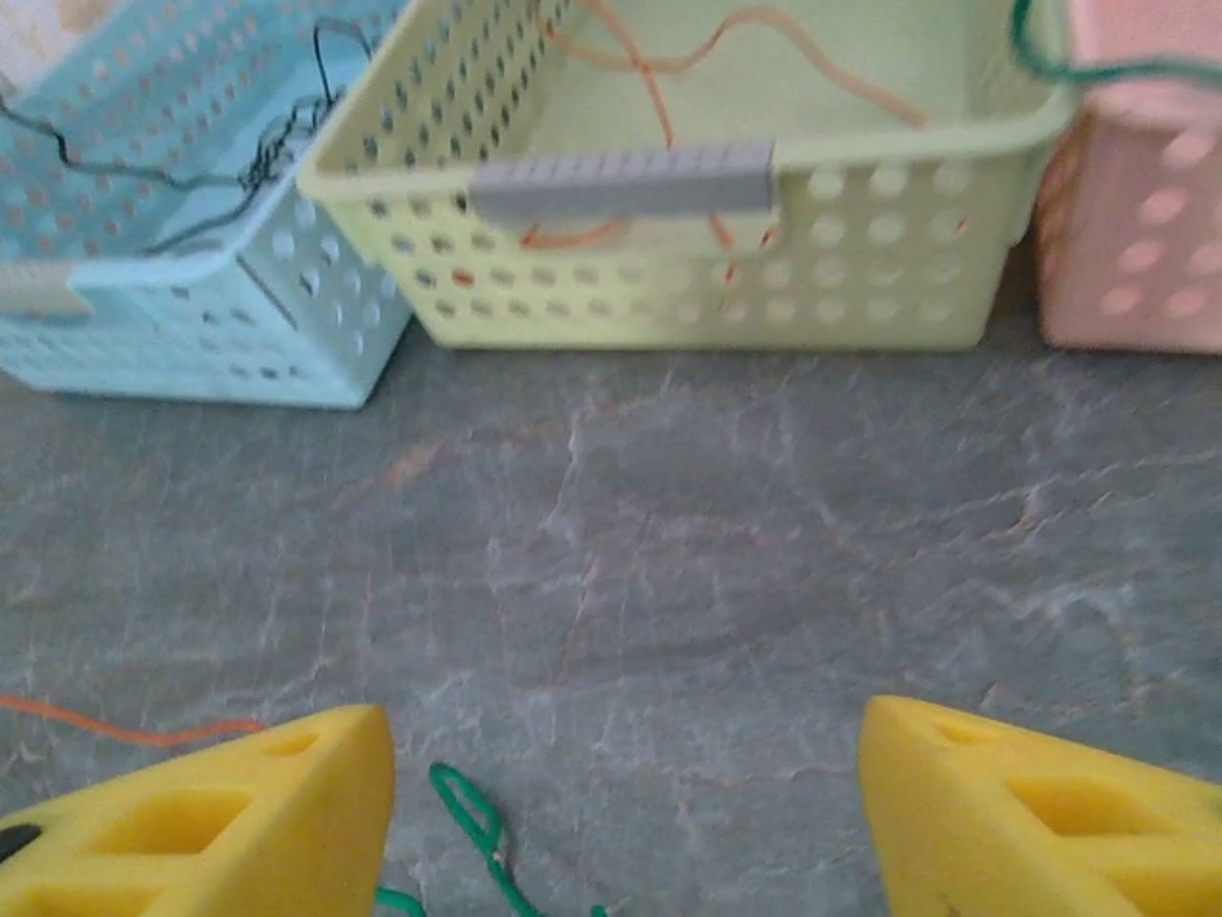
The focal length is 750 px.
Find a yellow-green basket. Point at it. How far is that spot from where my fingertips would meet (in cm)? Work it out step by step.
Where the fingertips would meet: pixel (621, 733), depth ≈ 9.3 cm
Yellow-green basket: pixel (875, 224), depth ≈ 18.9 cm
Ahead = object depth - fingertip depth = 18.9 - 9.3 = 9.6 cm
Right of the fingertips ≈ 6.5 cm
Down from the fingertips ≈ -9.3 cm
Distance = √(ahead² + right² + down²) = √(9.6² + 6.5² + (-9.3)²) = 14.9 cm
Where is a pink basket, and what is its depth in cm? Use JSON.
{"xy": [1131, 199], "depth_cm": 16.9}
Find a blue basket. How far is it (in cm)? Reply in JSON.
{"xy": [260, 310], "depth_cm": 23.4}
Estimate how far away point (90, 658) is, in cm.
25.1
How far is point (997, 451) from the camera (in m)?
0.209
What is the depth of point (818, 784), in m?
0.173
